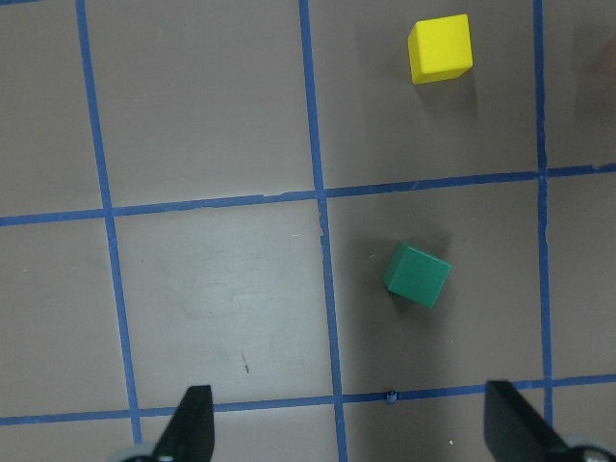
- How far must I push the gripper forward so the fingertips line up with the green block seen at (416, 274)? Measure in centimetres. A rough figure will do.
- 29 cm or so.
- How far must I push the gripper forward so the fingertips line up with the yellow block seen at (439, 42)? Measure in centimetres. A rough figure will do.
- 29 cm or so.
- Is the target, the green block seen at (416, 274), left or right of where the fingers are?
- Right.
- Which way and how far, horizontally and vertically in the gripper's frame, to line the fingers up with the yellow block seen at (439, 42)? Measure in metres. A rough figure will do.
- Go 0.11 m to the right and 0.21 m up.
